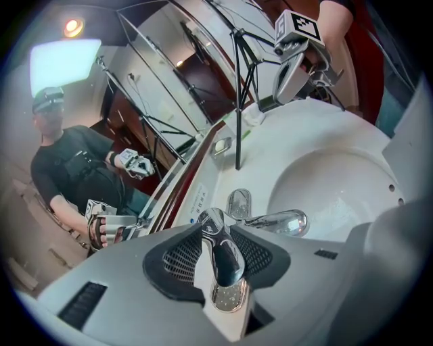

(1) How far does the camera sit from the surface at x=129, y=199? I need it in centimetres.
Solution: 54.7
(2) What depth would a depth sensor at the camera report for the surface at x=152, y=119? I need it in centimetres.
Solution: 53.5
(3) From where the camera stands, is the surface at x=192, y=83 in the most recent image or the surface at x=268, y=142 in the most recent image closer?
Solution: surface at x=268, y=142 in the most recent image
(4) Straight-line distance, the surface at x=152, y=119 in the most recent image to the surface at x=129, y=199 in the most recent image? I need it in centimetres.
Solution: 53.7
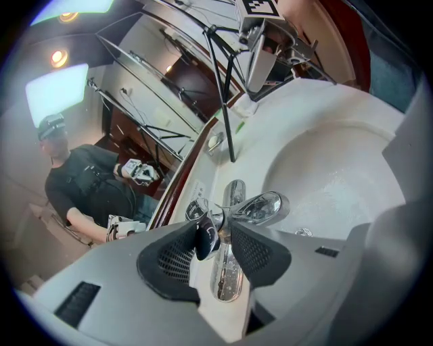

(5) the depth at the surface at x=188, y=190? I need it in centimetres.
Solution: 27.0
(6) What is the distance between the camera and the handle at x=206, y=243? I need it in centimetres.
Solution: 9.7
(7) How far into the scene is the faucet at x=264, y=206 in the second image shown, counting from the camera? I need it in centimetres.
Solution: 9.6
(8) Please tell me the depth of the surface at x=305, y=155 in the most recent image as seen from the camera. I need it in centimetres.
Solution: 19.5
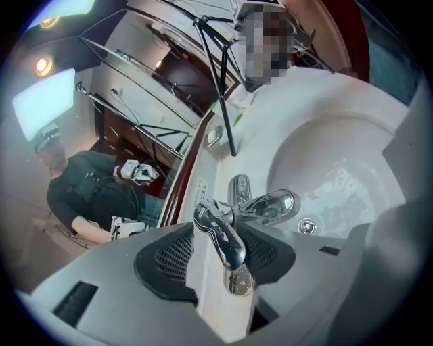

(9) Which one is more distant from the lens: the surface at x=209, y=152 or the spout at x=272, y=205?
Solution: surface at x=209, y=152
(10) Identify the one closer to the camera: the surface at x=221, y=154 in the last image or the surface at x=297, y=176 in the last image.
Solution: surface at x=297, y=176 in the last image
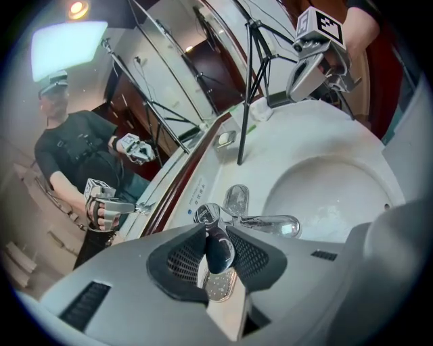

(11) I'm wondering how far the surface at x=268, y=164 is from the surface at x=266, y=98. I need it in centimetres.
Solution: 49.7
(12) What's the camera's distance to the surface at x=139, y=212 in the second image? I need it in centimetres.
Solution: 58.5
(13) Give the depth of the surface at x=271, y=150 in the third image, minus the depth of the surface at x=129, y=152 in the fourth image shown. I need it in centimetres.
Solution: -15.9
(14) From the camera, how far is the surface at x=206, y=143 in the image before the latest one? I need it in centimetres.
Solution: 36.6
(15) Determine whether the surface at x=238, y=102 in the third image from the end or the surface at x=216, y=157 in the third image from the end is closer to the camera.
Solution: surface at x=216, y=157 in the third image from the end
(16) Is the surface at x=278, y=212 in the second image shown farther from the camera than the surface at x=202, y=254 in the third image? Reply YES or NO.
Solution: NO.
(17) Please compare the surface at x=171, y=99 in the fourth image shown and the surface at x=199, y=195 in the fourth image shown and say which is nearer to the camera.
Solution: surface at x=199, y=195 in the fourth image shown
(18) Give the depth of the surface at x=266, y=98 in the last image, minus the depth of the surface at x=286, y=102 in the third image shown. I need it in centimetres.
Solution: 21.4
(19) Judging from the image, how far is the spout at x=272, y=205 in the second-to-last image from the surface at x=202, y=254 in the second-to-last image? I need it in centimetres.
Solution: 21.5
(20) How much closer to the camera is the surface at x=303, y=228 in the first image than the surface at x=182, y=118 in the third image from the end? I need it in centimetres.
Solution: 69.5
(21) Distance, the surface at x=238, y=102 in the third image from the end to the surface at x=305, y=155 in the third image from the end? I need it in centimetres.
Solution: 48.8
